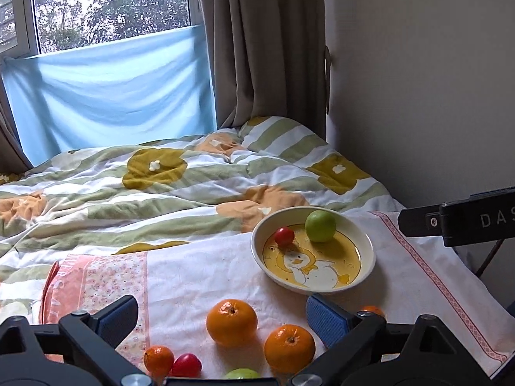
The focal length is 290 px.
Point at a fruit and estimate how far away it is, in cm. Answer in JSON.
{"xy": [231, 321], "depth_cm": 31.8}
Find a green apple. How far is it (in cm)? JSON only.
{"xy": [319, 225], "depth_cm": 44.7}
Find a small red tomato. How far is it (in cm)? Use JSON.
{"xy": [188, 365], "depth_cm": 30.0}
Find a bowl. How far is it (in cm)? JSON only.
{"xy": [326, 267], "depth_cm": 42.3}
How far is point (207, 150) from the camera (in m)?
1.18
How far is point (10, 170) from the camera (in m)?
1.27
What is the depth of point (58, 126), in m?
1.36
